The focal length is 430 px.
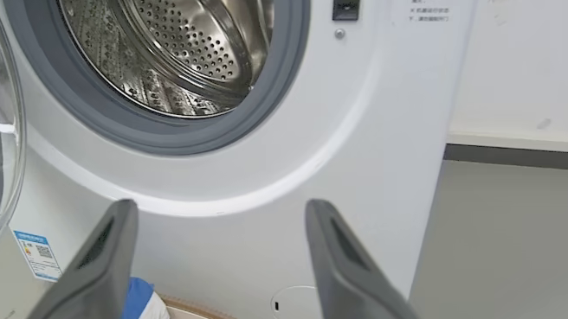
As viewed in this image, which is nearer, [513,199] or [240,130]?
[240,130]

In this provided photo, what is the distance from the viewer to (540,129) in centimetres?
101.2

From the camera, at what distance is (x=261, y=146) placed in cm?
48.2

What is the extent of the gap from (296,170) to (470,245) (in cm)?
50.6

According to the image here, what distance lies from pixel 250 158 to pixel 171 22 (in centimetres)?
46.2

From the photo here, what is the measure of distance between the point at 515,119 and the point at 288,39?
0.773m

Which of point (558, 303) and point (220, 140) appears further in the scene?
point (558, 303)

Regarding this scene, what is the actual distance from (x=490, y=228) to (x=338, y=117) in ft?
1.899

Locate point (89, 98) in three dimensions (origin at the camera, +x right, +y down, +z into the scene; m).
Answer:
(-0.245, -0.079, 0.515)

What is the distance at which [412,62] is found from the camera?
1.272ft

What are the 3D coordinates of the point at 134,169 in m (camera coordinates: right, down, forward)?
(-0.194, 0.013, 0.534)

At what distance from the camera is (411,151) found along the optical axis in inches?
16.96

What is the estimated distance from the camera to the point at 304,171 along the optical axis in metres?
0.475

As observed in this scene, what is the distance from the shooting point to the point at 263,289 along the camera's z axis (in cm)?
58.1

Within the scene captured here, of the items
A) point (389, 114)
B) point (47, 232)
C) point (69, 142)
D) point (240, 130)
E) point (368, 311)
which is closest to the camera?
point (368, 311)

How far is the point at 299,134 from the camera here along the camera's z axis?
46.5 centimetres

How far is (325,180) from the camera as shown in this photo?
1.527 ft

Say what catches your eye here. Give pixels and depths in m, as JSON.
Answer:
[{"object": "washing machine", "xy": [399, 97], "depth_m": 0.405}, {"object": "blue sticker", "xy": [37, 252], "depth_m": 0.655}]
